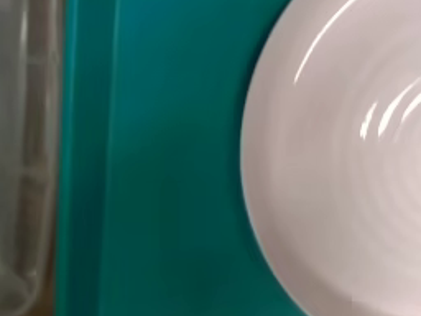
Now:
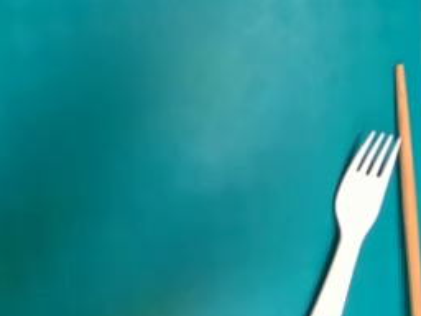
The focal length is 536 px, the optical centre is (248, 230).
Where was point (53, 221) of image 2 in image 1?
out of view
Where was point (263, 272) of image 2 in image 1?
out of view
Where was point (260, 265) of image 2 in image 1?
out of view
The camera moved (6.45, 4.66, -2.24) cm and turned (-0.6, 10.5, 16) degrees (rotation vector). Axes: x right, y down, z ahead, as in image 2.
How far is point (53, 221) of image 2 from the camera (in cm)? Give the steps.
In image 1: out of view, so can't triangulate
Depth ≈ 26.9 cm
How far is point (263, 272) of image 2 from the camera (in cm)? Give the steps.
In image 1: out of view, so can't triangulate
Depth ≈ 29.2 cm
